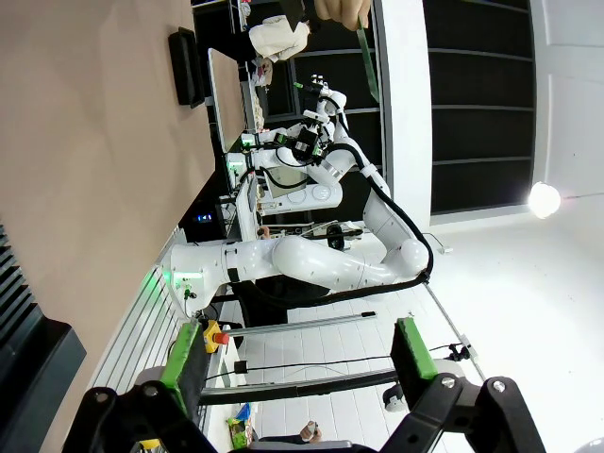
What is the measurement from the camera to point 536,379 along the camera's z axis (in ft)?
7.621

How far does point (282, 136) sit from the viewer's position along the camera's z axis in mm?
898

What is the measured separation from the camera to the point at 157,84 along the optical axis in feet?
1.789

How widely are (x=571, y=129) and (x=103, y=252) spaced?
587.6 centimetres

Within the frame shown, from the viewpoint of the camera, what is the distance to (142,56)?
47.5 cm

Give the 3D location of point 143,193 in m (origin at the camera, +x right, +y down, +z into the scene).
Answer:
(-0.235, -0.056, 0.472)

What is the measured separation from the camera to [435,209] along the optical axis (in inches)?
205.52

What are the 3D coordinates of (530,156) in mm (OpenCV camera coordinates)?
(4026, -1325, 4954)

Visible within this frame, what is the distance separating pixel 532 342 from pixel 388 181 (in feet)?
10.039

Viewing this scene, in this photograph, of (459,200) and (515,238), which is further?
(459,200)

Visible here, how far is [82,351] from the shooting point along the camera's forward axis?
0.208 m

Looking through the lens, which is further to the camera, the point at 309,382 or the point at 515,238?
the point at 515,238

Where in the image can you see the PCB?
[366, 57]

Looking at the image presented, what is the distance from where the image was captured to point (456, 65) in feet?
14.063

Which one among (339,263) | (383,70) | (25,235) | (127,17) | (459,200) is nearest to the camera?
(25,235)

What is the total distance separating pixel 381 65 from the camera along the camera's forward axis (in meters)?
4.239

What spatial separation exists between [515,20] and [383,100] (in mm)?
2840

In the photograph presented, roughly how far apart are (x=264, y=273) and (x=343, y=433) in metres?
2.041
